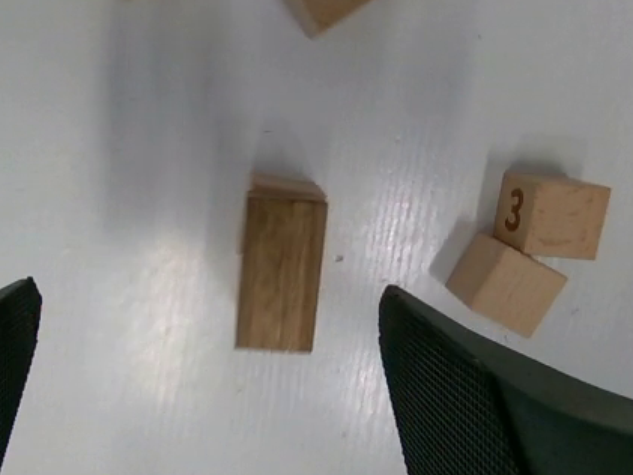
Q: Pick the item nearer the photo's left edge: the dash-marked wood block near (283,242) or the plain tan wood block near (504,284)?
A: the dash-marked wood block
Q: Suppose the robot is aiming for the plain tan wood block near (504,284) but is positioned above the dash-marked wood block near (283,242) by mistake. To fix this, should it move left or right?
A: right
